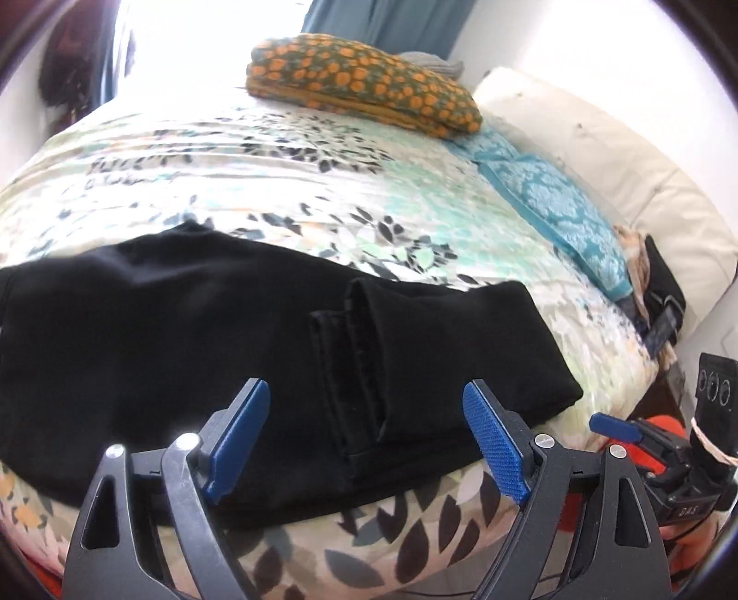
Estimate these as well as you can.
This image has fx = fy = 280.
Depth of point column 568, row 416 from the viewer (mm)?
around 263 mm
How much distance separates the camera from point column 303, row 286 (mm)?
around 240 mm
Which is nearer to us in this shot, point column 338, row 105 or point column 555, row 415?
point column 555, row 415
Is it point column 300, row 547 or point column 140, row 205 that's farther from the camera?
point column 140, row 205
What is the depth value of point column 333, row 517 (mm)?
around 144 mm
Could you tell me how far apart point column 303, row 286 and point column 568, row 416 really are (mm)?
around 338 mm
